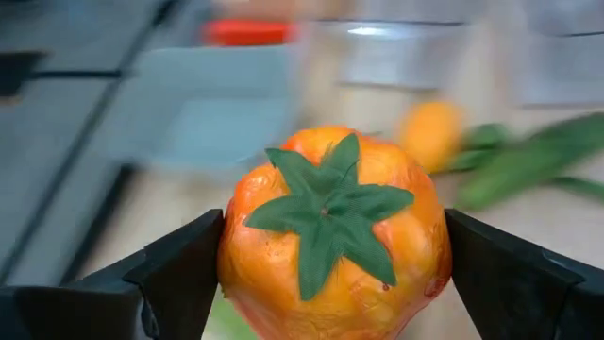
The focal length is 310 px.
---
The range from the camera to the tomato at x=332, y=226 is 0.082 m.
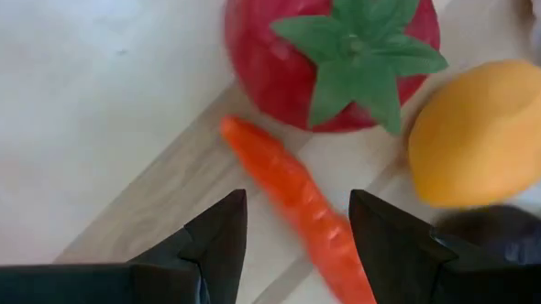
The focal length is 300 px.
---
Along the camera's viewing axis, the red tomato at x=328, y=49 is 0.074 m out.
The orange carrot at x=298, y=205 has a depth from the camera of 0.129 m.
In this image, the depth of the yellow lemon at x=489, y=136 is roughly 0.118 m.
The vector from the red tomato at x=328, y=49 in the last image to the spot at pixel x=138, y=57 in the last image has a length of 0.081 m.
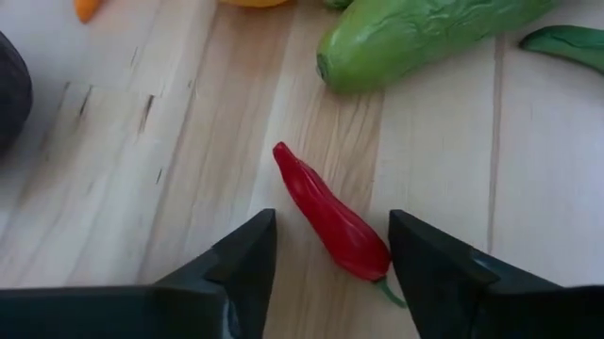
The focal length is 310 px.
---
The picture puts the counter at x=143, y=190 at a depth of 0.115 m.
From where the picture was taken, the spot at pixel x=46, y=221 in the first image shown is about 1.480 m away.
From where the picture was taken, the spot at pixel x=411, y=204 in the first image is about 0.086 m away.
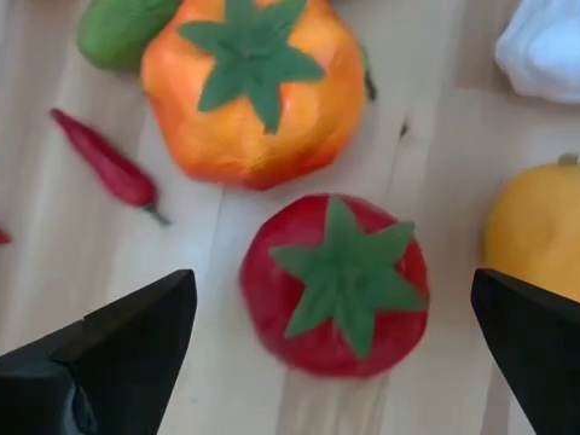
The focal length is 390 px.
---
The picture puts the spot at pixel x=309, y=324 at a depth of 0.114 m.
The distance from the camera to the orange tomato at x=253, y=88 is 0.124 m.
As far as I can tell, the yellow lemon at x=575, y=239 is 0.124 m from the camera.
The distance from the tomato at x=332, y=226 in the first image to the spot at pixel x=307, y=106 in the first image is 0.314 m.
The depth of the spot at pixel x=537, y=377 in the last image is 0.080 m.
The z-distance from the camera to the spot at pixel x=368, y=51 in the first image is 0.398 m.
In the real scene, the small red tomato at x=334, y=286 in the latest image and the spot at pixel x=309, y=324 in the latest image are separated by 0.013 m, point to point.
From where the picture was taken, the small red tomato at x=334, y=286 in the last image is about 0.114 m away.
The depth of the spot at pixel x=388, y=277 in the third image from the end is 0.078 m.
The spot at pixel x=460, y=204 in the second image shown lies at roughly 0.135 m from the camera.
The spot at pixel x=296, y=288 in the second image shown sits 0.166 m from the camera.
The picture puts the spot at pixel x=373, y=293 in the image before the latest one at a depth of 0.105 m.
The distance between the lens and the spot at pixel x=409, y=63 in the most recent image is 0.181 m.
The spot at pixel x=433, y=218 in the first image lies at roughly 0.087 m from the camera.
